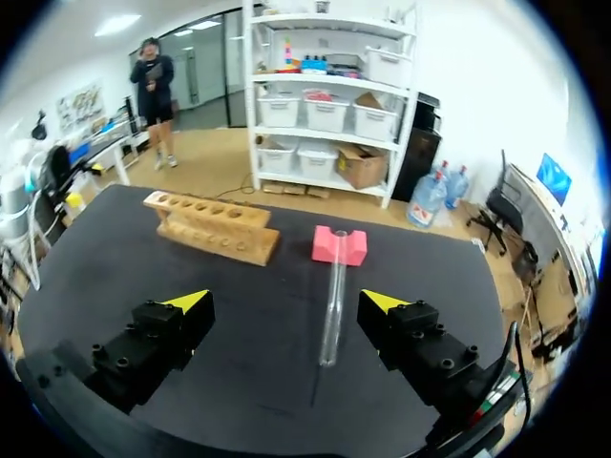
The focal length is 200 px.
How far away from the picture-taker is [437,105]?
1.144 m

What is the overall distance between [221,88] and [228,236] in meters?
3.587

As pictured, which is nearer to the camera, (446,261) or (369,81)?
(446,261)

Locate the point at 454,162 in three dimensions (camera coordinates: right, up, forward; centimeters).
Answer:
(169.5, 62.3, 153.3)

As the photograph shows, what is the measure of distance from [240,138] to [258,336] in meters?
3.013

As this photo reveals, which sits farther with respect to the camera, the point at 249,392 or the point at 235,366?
the point at 235,366

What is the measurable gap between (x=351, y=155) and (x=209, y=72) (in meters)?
3.092

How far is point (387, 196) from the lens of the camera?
5.061 feet

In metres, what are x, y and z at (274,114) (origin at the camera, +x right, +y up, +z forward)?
(-0.129, 0.775, 1.295)

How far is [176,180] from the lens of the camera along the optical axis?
1.958 m

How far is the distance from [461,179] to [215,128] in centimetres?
384.5

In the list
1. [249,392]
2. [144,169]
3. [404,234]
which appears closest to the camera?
[249,392]

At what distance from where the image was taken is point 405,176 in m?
1.520

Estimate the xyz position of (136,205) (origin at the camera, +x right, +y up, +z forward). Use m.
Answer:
(-0.413, 0.044, 0.419)

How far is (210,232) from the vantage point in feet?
1.094

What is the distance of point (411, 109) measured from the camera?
3.327 feet

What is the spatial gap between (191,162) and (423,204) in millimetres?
2553

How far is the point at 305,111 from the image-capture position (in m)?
1.388

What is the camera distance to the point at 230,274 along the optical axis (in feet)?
0.967

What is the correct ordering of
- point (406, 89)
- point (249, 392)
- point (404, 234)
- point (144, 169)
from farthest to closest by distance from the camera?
point (144, 169) > point (406, 89) > point (404, 234) > point (249, 392)

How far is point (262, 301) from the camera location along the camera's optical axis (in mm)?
265

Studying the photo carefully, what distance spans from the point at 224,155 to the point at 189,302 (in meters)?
2.589

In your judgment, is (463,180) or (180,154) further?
(180,154)
